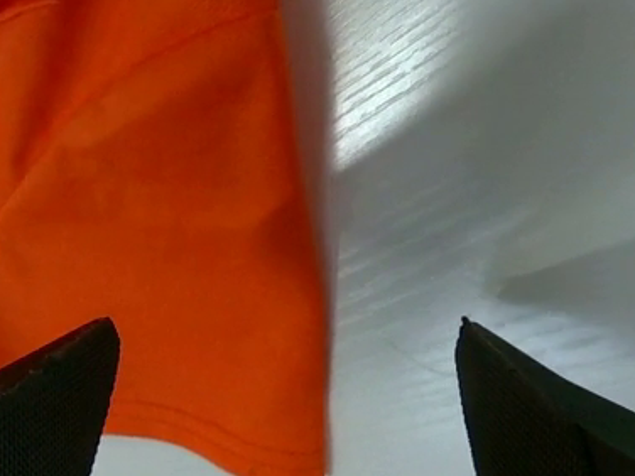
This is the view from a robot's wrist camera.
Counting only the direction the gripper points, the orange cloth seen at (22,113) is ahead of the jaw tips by 7 centimetres.
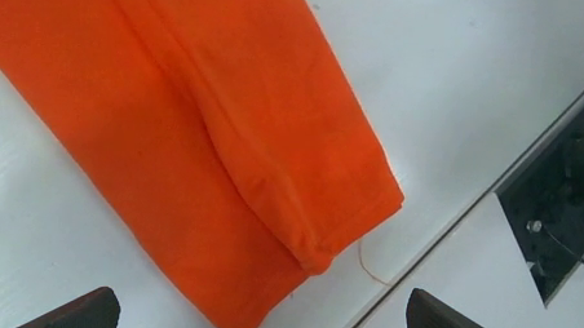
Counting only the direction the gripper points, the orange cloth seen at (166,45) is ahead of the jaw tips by 18 centimetres.
